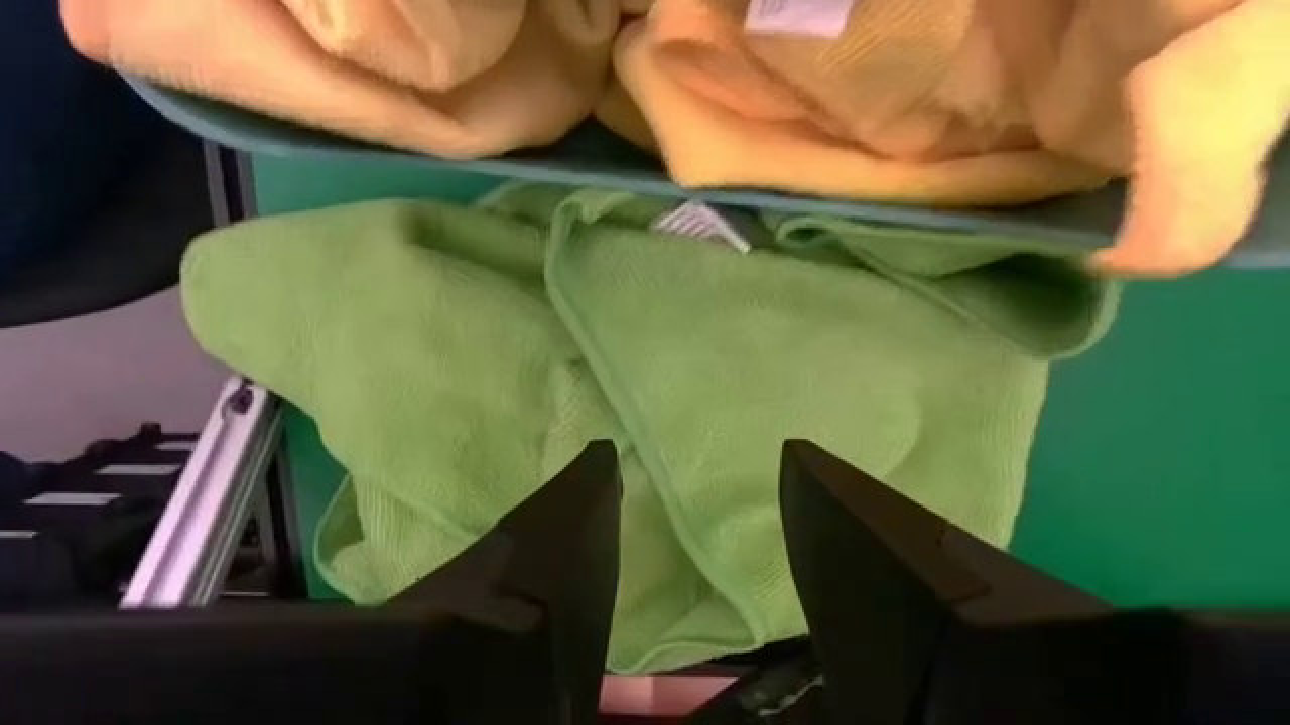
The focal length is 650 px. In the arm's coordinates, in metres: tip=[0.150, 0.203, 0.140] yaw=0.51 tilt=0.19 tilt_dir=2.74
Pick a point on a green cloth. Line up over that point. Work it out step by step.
Green cloth: pixel (508, 331)
Spot straight below the gripper: (714, 359)
Gap right in the picture ~ -0.070 m
Gap up in the picture ~ 0.005 m
Picture right, in the arm's axes = (cos(yaw), sin(yaw)) = (cos(0.51), sin(0.51)) = (0.873, 0.488)
Picture up, in the arm's axes = (-sin(yaw), cos(yaw)) = (-0.488, 0.873)
Move = gap right * picture right + gap up * picture up = -0.070 * (0.873, 0.488) + 0.005 * (-0.488, 0.873) = (-0.064, -0.030) m
New position = tip + move = (0.150, 0.203) + (-0.064, -0.030) = (0.086, 0.173) m
Length of the move = sqrt((-0.064)**2 + (-0.030)**2) = 0.071 m
Lined up already (within 0.02 m)? 0.071 >= 0.02, so no
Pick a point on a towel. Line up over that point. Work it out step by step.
Towel: pixel (458, 79)
Spot straight below the gripper: (714, 359)
Gap right in the picture ~ -0.057 m
Gap up in the picture ~ 0.072 m
Picture right, in the arm's axes = (cos(yaw), sin(yaw)) = (cos(0.51), sin(0.51)) = (0.873, 0.488)
Picture up, in the arm's axes = (-sin(yaw), cos(yaw)) = (-0.488, 0.873)
Move = gap right * picture right + gap up * picture up = -0.057 * (0.873, 0.488) + 0.072 * (-0.488, 0.873) = (-0.085, 0.035) m
New position = tip + move = (0.150, 0.203) + (-0.085, 0.035) = (0.065, 0.238) m
Length of the move = sqrt((-0.085)**2 + 0.035**2) = 0.092 m
Lined up already (within 0.02 m)? 0.092 >= 0.02, so no
